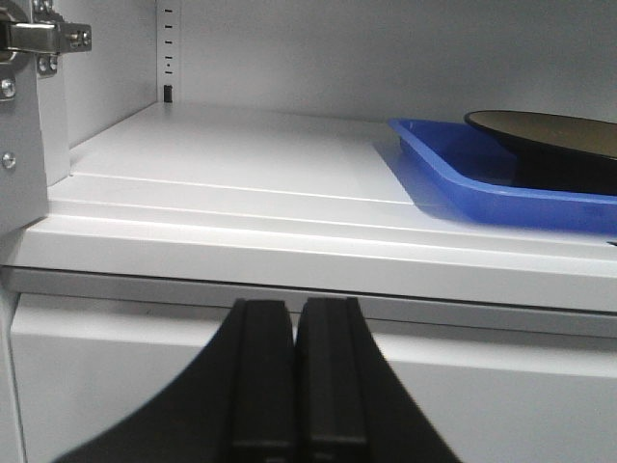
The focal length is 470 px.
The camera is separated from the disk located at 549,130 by 51.4 cm.
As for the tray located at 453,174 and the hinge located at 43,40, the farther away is the tray.
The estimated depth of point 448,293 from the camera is 28.6 cm.
